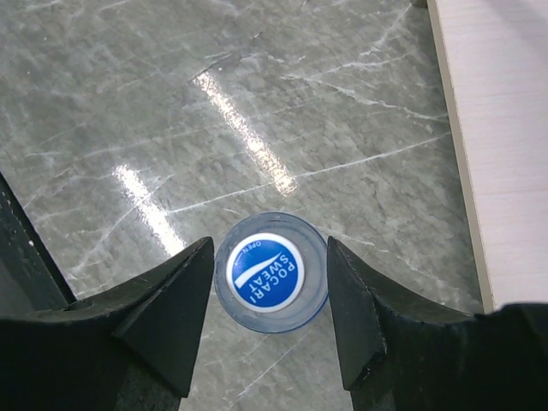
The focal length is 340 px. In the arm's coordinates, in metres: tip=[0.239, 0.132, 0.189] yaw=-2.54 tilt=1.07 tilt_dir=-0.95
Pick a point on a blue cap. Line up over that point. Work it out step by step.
Blue cap: at (265, 265)
Spot straight below the gripper: (268, 245)
Error right in the image ≈ 0.001 m
Error up in the image ≈ -0.009 m
Image right, in the arm's axes = (cos(yaw), sin(yaw)) = (cos(-2.54), sin(-2.54)) = (-0.824, -0.566)
Image up, in the arm's axes = (-sin(yaw), cos(yaw)) = (0.566, -0.824)
Move = error right · image right + error up · image up = 0.001 · (-0.824, -0.566) + (-0.009) · (0.566, -0.824) = (-0.006, 0.007) m
Target = tip + move = (0.239, 0.132) + (-0.006, 0.007) = (0.233, 0.139) m
Length of the move = √((-0.006)² + 0.007²) = 0.009 m
Lined up already (within 0.02 m)? 0.009 < 0.02, so yes
